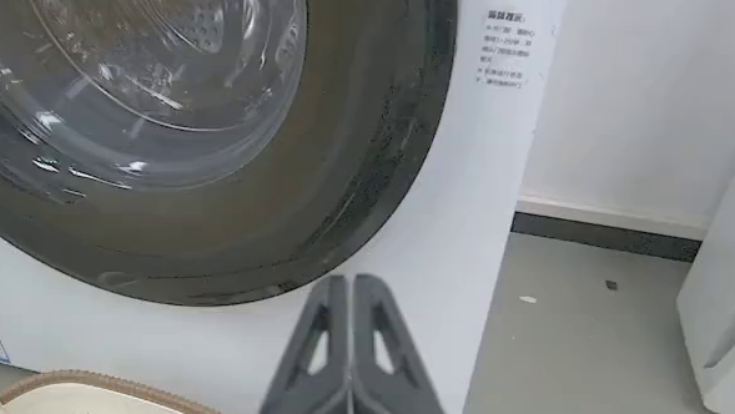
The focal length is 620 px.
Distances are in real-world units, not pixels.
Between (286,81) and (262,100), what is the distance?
0.029 metres

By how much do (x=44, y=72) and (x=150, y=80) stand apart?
101 millimetres

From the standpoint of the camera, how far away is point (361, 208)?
1.396ft

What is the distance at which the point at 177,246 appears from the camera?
0.490 m

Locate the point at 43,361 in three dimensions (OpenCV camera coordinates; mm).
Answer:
(-373, 177, 676)

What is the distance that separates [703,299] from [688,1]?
1.240 ft

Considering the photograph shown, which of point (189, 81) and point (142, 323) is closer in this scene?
point (189, 81)

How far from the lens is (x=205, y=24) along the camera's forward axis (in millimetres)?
471

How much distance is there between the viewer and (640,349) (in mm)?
841

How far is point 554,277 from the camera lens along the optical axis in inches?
37.95

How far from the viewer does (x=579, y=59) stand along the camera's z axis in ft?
2.859

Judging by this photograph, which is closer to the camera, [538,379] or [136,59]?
[136,59]

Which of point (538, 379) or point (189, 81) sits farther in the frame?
point (538, 379)

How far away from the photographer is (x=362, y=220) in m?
0.429

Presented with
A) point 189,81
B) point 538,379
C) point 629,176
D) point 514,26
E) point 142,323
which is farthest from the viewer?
point 629,176

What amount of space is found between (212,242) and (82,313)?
23.1 centimetres

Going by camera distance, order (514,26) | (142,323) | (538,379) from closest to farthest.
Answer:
(514,26) → (142,323) → (538,379)

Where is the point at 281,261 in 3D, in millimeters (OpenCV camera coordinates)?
(-66, 42, 466)

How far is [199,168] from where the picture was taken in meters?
0.500

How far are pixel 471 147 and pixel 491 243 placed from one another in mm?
81

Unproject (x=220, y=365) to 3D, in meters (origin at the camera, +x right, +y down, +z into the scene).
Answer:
(-0.150, 0.163, 0.612)

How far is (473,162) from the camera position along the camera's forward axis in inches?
17.13

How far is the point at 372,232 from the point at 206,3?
0.210 meters
